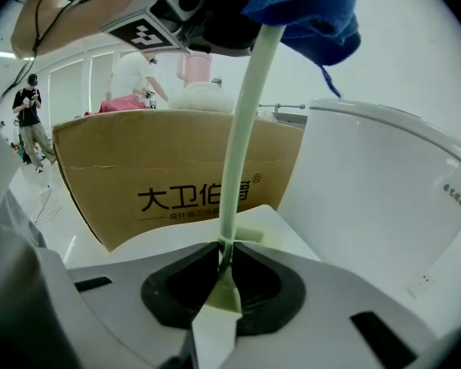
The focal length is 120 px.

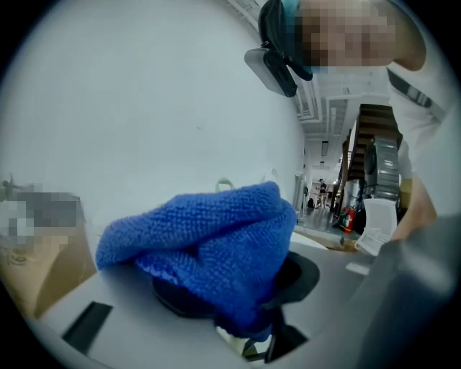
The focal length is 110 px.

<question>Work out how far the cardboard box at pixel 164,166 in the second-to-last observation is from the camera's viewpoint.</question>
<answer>Estimated at 27.8 cm.</answer>
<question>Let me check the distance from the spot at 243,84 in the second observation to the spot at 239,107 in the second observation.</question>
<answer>23.3 cm</answer>
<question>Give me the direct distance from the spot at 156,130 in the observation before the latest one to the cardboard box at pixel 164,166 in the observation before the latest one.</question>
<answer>Roughly 8.8 cm in a straight line.</answer>
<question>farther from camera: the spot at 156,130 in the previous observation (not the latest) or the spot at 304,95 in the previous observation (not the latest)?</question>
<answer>Probably the spot at 304,95 in the previous observation (not the latest).</answer>
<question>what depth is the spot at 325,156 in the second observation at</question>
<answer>374.3 cm, roughly.</answer>
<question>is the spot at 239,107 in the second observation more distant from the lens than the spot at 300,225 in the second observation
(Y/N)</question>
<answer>N.</answer>
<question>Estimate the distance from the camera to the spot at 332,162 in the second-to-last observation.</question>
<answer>Roughly 20.6 cm from the viewpoint.</answer>
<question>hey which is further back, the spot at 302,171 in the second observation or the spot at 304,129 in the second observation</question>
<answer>The spot at 304,129 in the second observation.</answer>
